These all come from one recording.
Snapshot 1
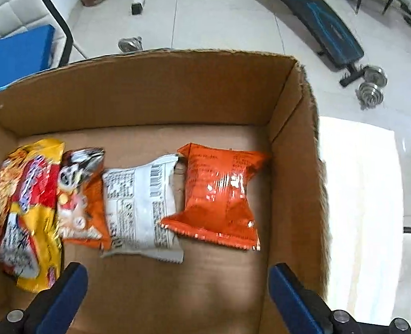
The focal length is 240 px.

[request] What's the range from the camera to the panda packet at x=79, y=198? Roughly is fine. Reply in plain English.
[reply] From the lens, the panda packet at x=79, y=198 is about 19 cm away.
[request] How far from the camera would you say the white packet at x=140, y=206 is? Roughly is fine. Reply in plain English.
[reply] Seen from the camera, the white packet at x=140, y=206 lies at a depth of 21 cm.
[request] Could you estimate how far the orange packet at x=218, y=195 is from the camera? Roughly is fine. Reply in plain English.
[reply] Seen from the camera, the orange packet at x=218, y=195 lies at a depth of 19 cm.
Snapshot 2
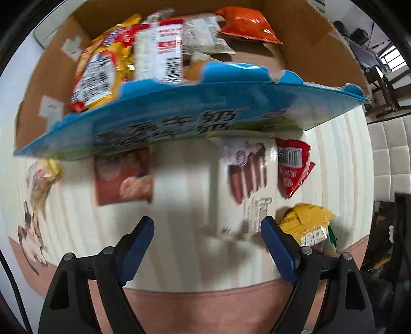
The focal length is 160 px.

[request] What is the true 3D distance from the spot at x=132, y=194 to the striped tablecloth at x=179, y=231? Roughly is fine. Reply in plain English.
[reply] The spot at x=132, y=194 and the striped tablecloth at x=179, y=231 are 7 cm apart.
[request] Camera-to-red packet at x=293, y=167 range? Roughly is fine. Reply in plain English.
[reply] The red packet at x=293, y=167 lies at roughly 14 cm from the camera.
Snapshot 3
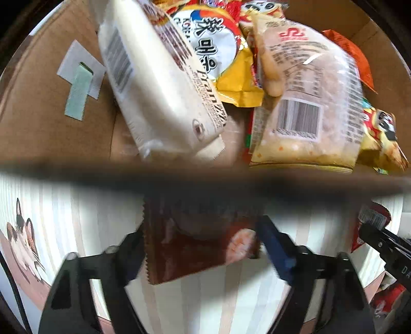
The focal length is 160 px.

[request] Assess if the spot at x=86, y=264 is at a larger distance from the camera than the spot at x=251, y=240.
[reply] no
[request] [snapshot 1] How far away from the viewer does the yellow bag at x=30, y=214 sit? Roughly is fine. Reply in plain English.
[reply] The camera is separated from the yellow bag at x=30, y=214 by 19 cm.
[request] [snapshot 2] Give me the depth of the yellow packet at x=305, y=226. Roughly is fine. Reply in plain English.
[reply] The depth of the yellow packet at x=305, y=226 is 14 cm.
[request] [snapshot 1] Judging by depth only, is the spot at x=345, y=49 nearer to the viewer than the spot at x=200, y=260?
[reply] no
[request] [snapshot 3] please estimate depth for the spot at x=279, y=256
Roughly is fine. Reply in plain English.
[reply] By my estimate, the spot at x=279, y=256 is 7 cm from the camera.
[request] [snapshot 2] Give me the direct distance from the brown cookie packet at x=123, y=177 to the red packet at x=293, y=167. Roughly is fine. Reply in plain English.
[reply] Measured in 3D, the distance from the brown cookie packet at x=123, y=177 to the red packet at x=293, y=167 is 19 cm.
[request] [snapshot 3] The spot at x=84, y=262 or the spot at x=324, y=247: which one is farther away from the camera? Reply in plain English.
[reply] Between the spot at x=84, y=262 and the spot at x=324, y=247, the more distant from the lens is the spot at x=324, y=247.
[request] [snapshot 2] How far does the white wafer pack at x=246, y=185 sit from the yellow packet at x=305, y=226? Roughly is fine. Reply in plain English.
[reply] Straight-line distance, the yellow packet at x=305, y=226 to the white wafer pack at x=246, y=185: 8 cm.
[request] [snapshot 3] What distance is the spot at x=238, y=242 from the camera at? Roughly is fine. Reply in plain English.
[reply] From where the picture was taken, the spot at x=238, y=242 is about 9 cm away.
